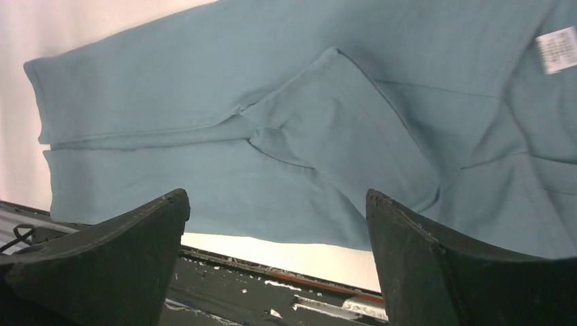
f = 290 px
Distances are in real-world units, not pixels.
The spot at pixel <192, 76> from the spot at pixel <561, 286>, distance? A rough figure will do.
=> Roughly 34 cm
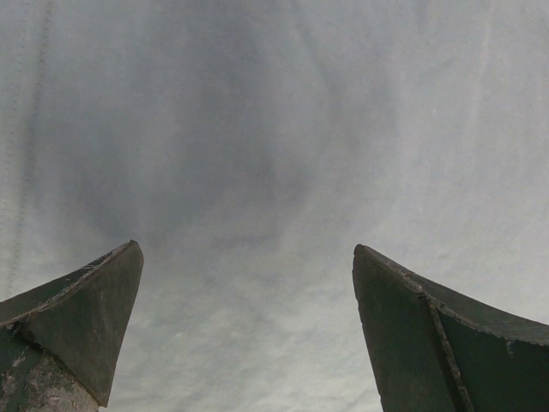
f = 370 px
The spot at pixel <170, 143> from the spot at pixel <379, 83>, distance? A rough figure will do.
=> Roughly 10 cm
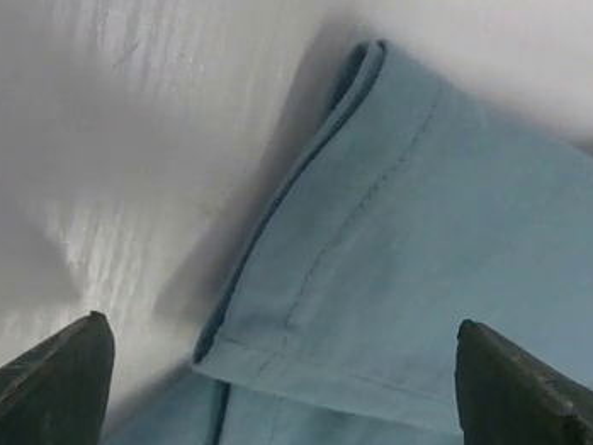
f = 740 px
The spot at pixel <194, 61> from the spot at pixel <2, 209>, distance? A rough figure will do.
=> Roughly 5 cm
